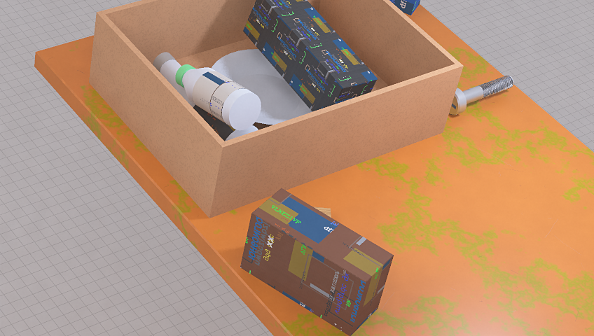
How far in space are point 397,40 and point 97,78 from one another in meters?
0.427

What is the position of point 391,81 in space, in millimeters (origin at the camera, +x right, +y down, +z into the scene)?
(136, -125, 2205)

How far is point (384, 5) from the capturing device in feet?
7.105

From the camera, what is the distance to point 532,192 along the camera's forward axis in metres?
2.091

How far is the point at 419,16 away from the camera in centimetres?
236.5

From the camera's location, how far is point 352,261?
1.790m

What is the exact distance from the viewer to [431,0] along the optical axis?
381.5 centimetres

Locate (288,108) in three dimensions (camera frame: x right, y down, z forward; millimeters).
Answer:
(-11, -82, 2125)

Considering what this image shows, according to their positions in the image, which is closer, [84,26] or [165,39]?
[165,39]

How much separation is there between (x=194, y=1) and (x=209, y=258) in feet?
1.313

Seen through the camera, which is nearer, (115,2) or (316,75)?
(316,75)

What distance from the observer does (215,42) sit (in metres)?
2.199

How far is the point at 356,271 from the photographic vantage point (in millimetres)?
1779

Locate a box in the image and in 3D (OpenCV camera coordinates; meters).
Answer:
[307,52], at (0.015, -0.157, 2.077)

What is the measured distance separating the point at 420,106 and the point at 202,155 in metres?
0.339

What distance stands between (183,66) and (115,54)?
3.58 inches

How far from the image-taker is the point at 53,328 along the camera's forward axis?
9.149 ft
